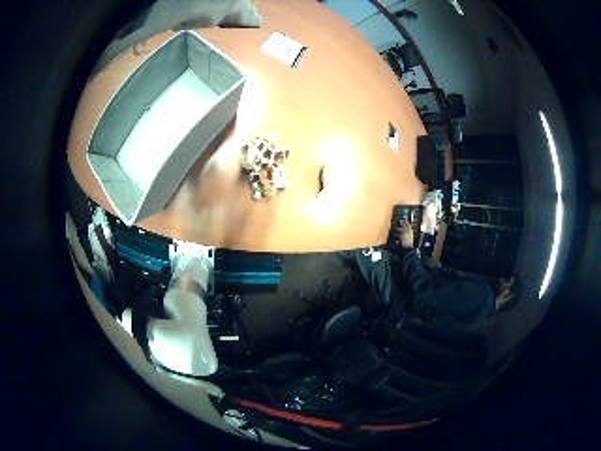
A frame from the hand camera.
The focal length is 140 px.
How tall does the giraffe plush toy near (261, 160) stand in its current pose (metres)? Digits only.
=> 0.090
